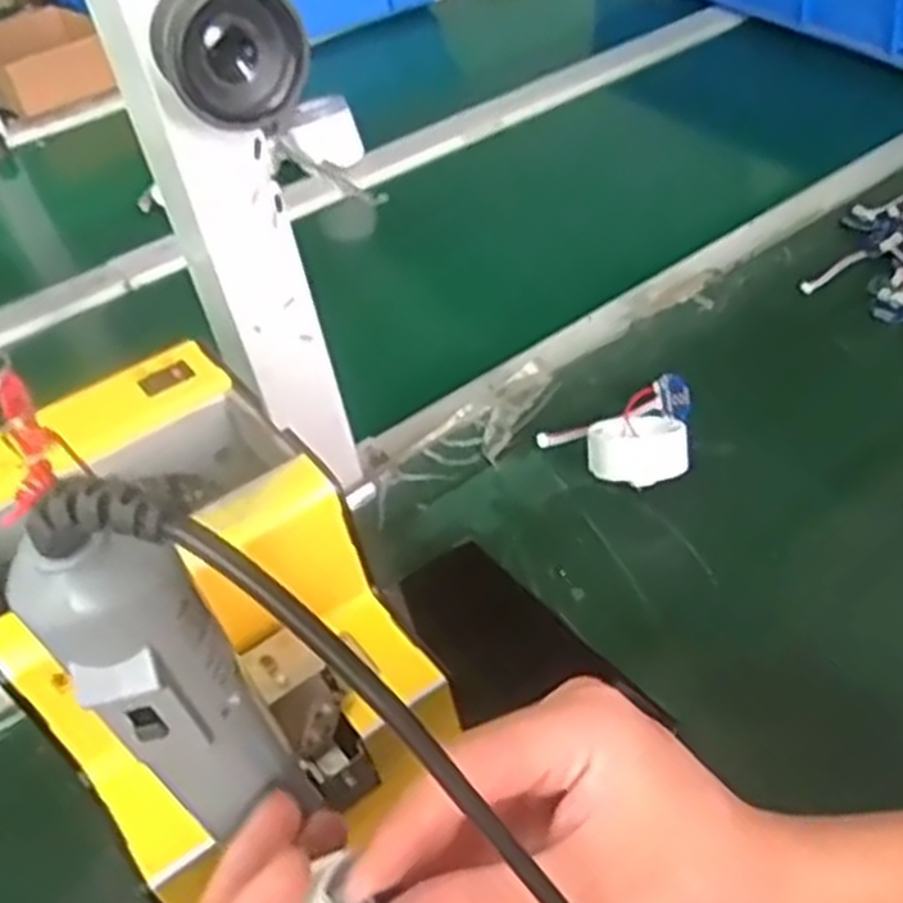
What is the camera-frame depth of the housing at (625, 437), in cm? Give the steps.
Edges: (539, 448), (684, 380)
True size across the view ≈ 9.4 cm
Size in the image = √((684 − 539)² + (448 − 380)²) = 160 px
Focal length ≈ 970 px
Depth = focal length × true size / size in the image = 970 × 9.4 / 160 = 57.0 cm
